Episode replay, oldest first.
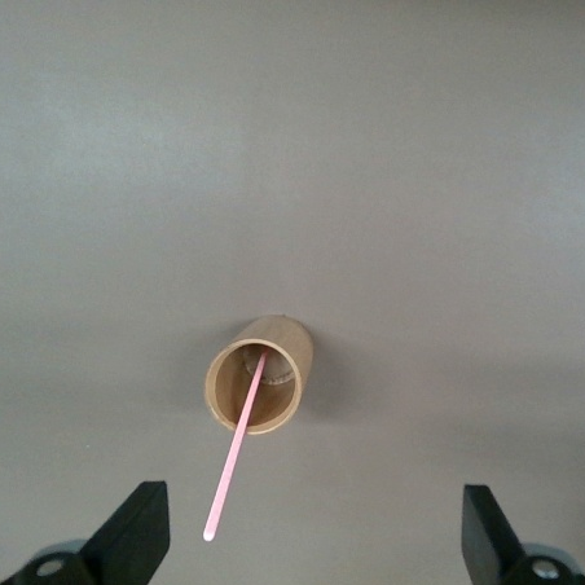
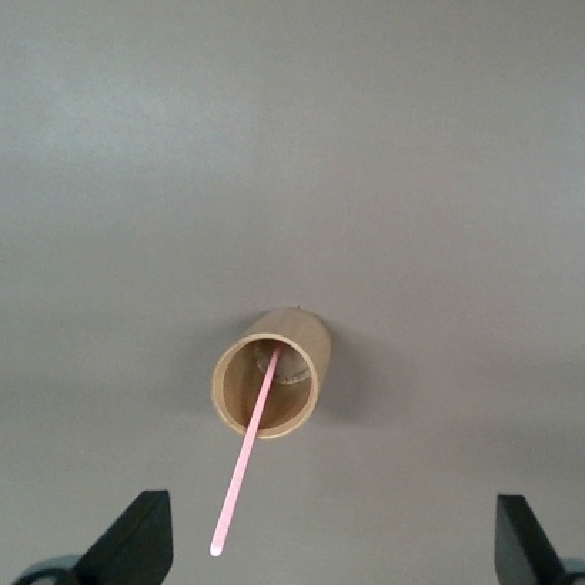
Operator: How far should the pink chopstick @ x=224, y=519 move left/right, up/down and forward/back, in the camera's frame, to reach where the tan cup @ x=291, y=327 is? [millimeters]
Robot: right: 30 millimetres, up: 121 millimetres, forward: 91 millimetres
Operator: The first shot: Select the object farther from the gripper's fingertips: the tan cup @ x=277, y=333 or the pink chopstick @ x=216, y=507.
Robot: the tan cup
